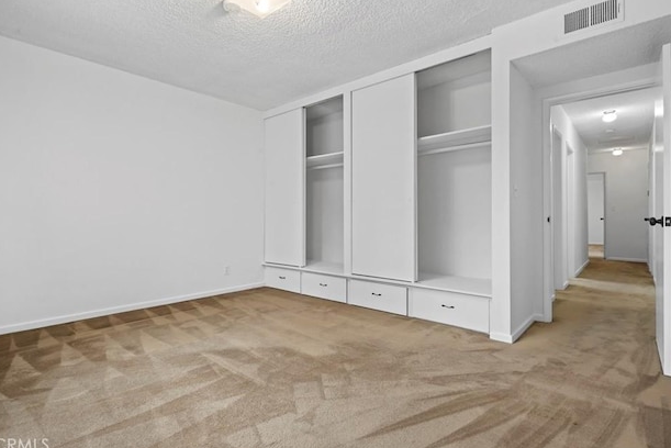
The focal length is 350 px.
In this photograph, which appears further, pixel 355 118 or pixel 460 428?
pixel 355 118

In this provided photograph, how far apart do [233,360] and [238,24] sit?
2655 mm

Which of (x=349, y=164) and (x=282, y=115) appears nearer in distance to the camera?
(x=349, y=164)

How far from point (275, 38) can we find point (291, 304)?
280 cm

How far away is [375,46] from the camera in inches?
129

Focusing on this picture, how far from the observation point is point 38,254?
3324mm

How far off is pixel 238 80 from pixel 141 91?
1093 millimetres

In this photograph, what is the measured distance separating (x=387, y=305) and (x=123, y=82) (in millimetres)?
3755

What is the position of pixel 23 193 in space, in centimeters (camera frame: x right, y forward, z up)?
(-285, 324, 28)

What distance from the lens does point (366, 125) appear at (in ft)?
12.8

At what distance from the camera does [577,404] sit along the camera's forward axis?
6.31 feet

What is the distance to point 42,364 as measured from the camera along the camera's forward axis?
2.50 m

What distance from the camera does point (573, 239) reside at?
605 cm

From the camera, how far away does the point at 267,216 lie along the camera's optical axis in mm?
5188

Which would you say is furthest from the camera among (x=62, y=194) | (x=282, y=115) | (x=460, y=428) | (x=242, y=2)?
(x=282, y=115)

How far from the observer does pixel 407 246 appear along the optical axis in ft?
11.8

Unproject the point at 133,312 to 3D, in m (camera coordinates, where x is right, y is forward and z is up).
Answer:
(-2.19, 3.85, -0.96)

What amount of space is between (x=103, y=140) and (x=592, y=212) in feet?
45.0

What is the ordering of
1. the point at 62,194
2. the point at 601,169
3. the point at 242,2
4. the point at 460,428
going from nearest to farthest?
the point at 460,428 < the point at 242,2 < the point at 62,194 < the point at 601,169

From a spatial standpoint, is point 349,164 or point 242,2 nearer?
point 242,2

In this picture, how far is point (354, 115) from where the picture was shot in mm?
4040

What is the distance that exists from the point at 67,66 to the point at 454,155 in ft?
13.4

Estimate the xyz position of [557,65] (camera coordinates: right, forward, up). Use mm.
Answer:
(1878, 2961, 1343)
